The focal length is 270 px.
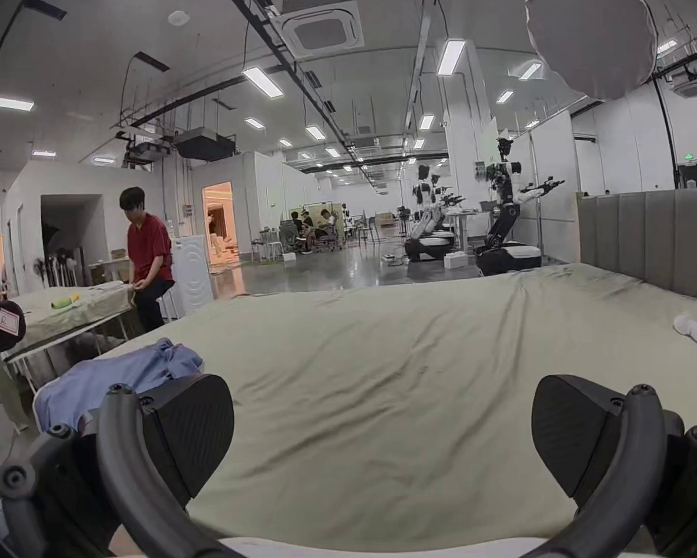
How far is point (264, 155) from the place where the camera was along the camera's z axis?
7.411 meters

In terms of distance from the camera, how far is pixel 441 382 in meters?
0.478

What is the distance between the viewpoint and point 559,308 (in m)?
0.653

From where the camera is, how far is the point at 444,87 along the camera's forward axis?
527.0 cm

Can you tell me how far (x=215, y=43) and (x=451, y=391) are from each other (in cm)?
684.1

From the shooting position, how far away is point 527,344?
0.530 metres

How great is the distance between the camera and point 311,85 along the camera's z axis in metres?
6.763

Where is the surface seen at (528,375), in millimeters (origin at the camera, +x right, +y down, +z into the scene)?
(333, 194, 421)

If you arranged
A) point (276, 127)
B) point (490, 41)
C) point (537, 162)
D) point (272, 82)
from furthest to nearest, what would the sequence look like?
point (276, 127), point (490, 41), point (272, 82), point (537, 162)

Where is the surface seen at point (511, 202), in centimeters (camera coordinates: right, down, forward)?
(169.8, -78.1, 242.9)

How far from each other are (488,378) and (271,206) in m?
8.111

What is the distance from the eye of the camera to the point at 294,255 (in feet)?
21.224

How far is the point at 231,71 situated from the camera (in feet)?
15.861

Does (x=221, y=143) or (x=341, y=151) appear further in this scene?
(x=341, y=151)

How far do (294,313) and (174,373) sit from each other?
565mm

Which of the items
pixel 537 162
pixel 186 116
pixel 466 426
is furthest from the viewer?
pixel 186 116

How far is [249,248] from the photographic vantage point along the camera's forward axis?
7.492 m

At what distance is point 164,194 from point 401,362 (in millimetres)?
8677

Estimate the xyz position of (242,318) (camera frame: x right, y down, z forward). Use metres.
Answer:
(-0.420, 0.162, 1.033)

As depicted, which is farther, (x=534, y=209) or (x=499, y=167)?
(x=534, y=209)

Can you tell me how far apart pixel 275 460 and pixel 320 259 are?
18.938ft

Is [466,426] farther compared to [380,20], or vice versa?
[380,20]

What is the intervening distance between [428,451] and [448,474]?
0.050 meters
